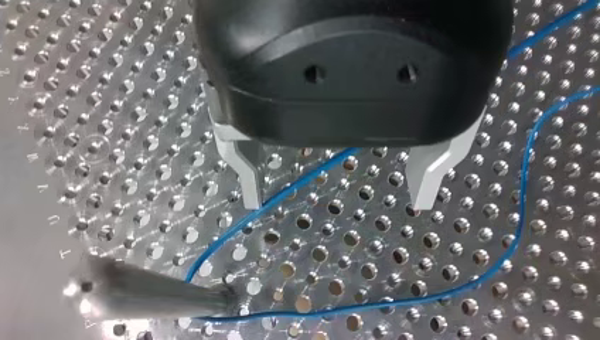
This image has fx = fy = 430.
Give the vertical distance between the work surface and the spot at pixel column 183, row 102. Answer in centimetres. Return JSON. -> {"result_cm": 0.0}
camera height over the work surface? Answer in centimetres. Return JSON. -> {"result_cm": 23.8}
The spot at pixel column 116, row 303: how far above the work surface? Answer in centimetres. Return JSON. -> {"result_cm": 15.2}
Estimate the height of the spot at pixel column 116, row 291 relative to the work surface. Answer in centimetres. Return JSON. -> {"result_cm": 15.3}
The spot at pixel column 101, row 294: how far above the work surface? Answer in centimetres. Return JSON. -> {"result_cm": 15.5}
